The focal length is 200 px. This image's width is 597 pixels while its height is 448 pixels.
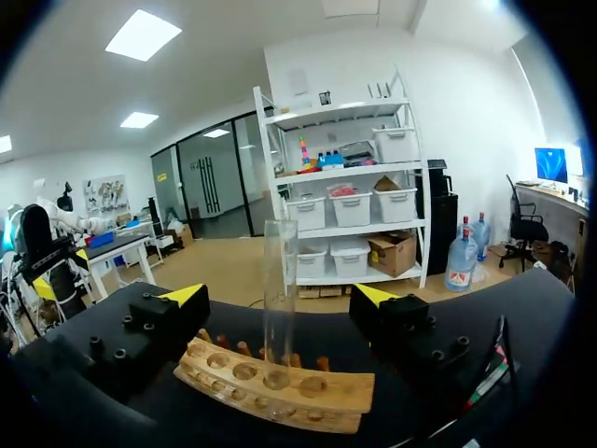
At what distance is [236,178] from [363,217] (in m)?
2.731

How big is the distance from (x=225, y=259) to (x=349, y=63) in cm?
291.9

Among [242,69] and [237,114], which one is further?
[237,114]

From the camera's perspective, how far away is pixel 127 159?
3.486m

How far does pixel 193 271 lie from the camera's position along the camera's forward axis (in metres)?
2.422

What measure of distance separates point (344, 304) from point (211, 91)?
3647 mm

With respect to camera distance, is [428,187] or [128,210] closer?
[428,187]

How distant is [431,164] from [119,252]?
2684mm

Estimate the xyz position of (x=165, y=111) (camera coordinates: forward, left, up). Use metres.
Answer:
(2.979, 2.404, 2.117)

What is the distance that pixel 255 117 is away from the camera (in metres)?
3.104

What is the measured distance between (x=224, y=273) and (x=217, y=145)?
243.3 centimetres

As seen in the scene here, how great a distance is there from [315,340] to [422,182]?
1.712m

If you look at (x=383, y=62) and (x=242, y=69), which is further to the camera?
(x=242, y=69)

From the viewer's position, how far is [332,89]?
1.572 meters

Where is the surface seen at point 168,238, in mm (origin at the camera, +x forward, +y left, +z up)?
(3201, 2191, -390)

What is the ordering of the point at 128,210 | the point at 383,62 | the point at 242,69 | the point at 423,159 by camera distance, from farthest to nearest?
the point at 128,210
the point at 242,69
the point at 383,62
the point at 423,159

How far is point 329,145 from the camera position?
1.726 m

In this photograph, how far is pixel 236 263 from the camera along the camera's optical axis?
2.533 metres

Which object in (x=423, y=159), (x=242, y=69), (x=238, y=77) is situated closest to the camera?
(x=423, y=159)

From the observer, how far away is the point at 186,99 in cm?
279.8

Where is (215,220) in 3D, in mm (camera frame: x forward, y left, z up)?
(3850, 1448, -65)

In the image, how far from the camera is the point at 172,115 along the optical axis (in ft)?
10.684

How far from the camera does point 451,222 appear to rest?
1.225 m
